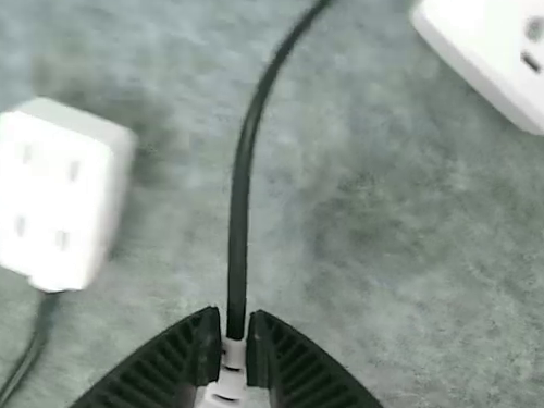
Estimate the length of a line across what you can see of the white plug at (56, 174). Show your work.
True size ≈ 5.3 cm
Edge pixels: (32, 283), (71, 108)
Size in the image = √((71 - 32)² + (283 - 108)²) = 179 px
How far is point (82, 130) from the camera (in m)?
0.129
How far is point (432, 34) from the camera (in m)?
0.129
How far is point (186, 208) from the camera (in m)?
0.156
